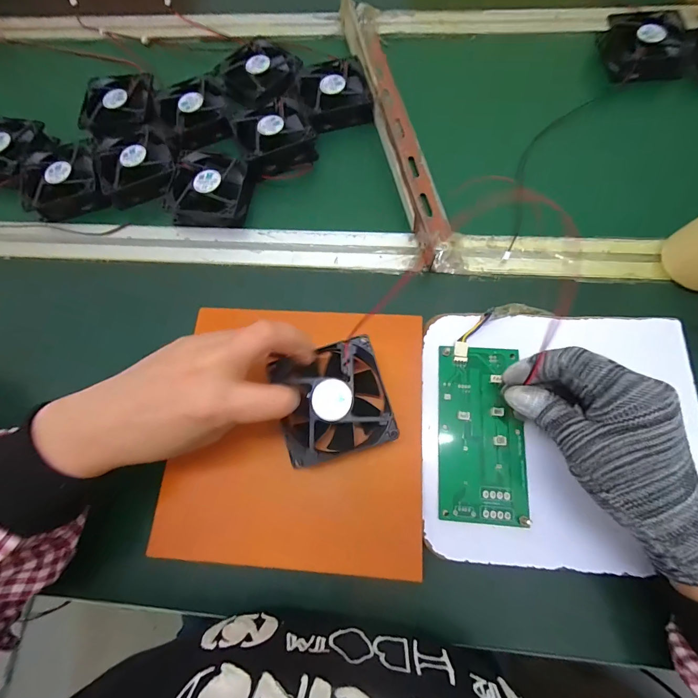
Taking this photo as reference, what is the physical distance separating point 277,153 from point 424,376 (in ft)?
0.926

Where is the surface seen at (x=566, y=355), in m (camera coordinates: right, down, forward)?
(0.136, 0.004, 0.220)

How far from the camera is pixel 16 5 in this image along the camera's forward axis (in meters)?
0.571

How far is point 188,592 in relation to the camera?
282mm

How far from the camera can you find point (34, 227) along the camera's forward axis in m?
0.402

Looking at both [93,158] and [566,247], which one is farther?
[93,158]

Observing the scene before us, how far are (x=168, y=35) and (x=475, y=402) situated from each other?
61.0cm

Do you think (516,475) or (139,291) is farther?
(139,291)

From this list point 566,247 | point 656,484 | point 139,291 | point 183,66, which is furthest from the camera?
point 139,291

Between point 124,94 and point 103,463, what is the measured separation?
0.438 meters

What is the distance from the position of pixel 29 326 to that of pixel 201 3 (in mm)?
718

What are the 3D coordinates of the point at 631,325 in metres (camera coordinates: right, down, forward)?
(0.236, -0.019, 0.294)

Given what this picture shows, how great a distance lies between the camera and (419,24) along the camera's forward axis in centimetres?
45.0

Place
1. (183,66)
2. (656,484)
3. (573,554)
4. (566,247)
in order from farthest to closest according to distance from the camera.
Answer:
(183,66) → (566,247) → (573,554) → (656,484)

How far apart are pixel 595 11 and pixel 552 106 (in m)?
0.096

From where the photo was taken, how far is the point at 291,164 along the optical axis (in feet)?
1.298

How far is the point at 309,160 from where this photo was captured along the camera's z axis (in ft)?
1.311

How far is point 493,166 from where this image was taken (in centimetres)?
54.2

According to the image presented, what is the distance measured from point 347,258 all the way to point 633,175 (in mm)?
407

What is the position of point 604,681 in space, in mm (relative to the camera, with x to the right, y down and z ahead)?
(507, 660, 700)

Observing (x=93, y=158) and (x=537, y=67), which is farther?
(x=537, y=67)

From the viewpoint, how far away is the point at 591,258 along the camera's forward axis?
0.339 m

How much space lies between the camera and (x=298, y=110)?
1.289 ft
